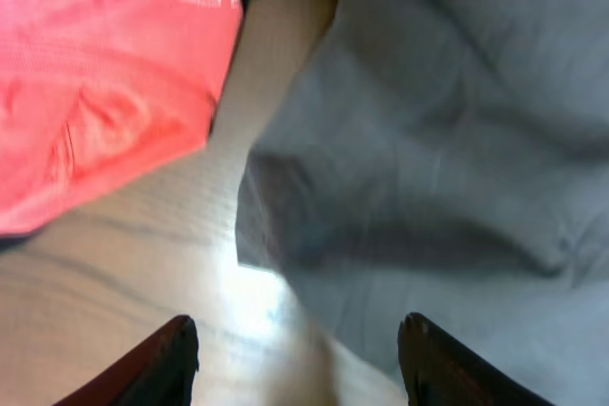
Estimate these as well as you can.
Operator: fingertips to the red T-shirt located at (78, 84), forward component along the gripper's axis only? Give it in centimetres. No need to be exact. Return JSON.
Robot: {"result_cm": 12}
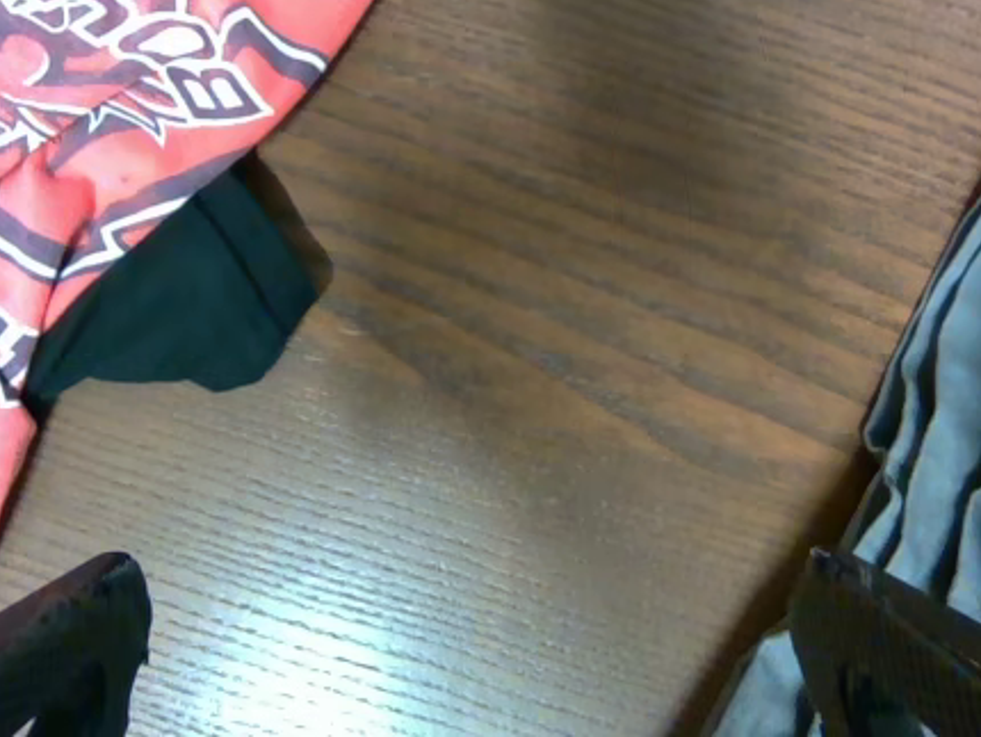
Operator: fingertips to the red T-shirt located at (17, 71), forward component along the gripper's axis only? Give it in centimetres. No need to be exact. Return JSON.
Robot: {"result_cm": 13}
